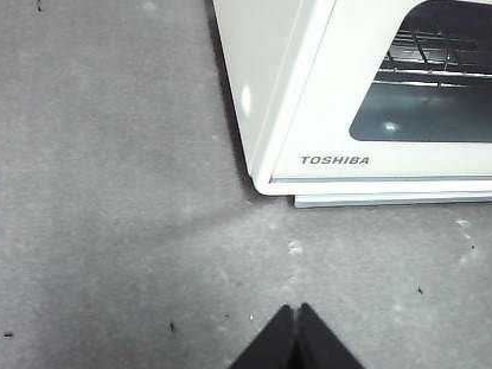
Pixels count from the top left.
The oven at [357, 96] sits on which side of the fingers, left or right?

From what I can see, right.

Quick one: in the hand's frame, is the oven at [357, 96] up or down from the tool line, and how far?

Move the gripper 22 millimeters up.

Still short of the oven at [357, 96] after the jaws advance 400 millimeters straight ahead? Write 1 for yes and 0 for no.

0

